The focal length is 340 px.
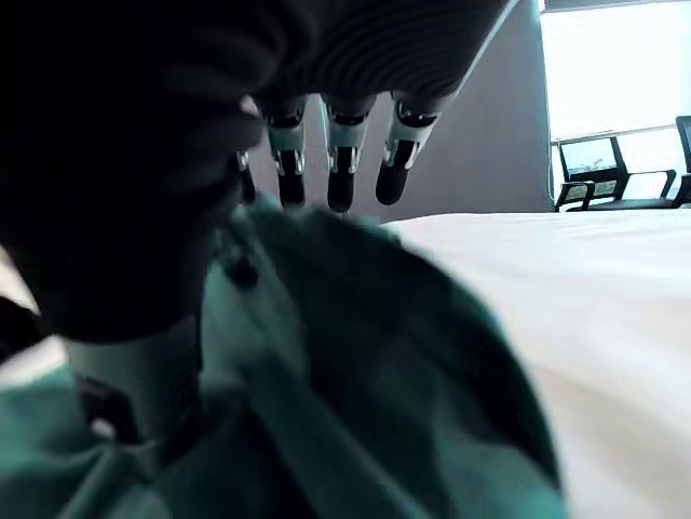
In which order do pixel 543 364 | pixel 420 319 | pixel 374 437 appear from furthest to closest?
pixel 543 364, pixel 420 319, pixel 374 437

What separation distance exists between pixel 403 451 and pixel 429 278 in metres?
0.060

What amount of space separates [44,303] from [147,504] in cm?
5.2

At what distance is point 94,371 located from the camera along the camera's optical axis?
6.7 centimetres

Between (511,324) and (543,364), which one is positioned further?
(511,324)

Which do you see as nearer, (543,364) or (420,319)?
(420,319)

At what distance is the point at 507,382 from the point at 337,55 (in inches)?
4.11

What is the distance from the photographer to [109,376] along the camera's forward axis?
6.8 centimetres

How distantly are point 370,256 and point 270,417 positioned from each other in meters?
0.068

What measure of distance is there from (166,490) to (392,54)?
0.368 feet

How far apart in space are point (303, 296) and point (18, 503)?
9.4 cm

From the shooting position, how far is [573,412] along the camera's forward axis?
0.166 metres

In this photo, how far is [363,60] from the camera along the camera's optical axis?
7.6 centimetres

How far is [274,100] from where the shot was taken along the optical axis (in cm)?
12.5

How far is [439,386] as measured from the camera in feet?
0.369

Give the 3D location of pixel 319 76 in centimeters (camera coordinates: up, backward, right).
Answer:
(4.7, -7.9, -0.4)

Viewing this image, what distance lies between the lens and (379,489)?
8.3cm

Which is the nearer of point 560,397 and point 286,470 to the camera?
point 286,470

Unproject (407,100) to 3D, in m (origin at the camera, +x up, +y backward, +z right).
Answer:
(0.058, -0.111, 0.023)

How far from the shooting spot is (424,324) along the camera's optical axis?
12.1 centimetres

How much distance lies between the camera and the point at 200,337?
0.075m

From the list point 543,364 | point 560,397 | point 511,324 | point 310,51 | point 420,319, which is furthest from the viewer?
point 511,324

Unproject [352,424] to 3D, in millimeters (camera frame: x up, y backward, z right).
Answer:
(-43, -100, 4)
